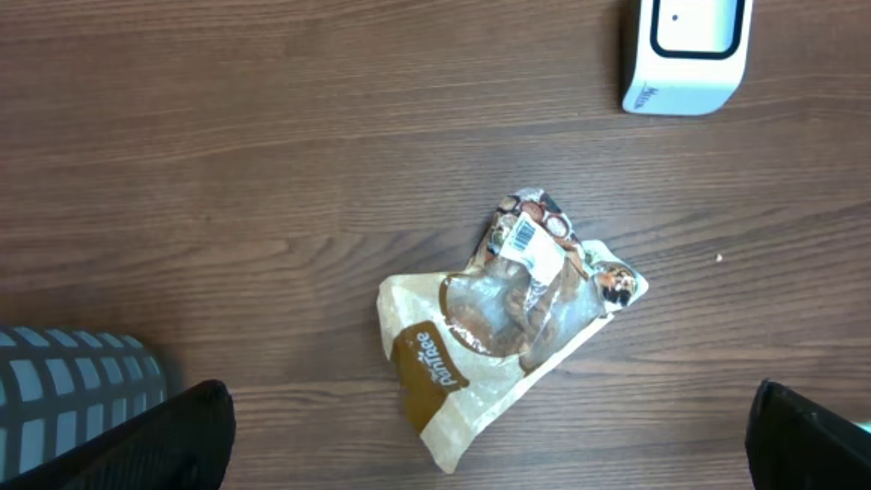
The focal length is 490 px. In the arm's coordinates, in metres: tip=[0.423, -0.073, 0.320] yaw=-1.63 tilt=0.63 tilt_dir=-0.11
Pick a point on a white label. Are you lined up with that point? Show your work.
White label: pixel (530, 248)
Going straight down, the gripper lands at: (469, 345)
Gap right in the image ~ 0.046 m
Gap up in the image ~ 0.074 m
Image right, in the arm's axes = (cos(yaw), sin(yaw)) = (cos(-1.63), sin(-1.63)) = (-0.059, -0.998)
Image up, in the arm's axes = (-sin(yaw), cos(yaw)) = (0.998, -0.059)
Move = gap right * image right + gap up * image up = 0.046 * (-0.059, -0.998) + 0.074 * (0.998, -0.059) = (0.071, -0.050) m
Goal = tip + move = (0.423, -0.073) + (0.071, -0.050) = (0.494, -0.123) m
Distance to move = sqrt(0.071**2 + (-0.050)**2) = 0.087 m
Lined up (within 0.02 m)? 0.087 >= 0.02, so no
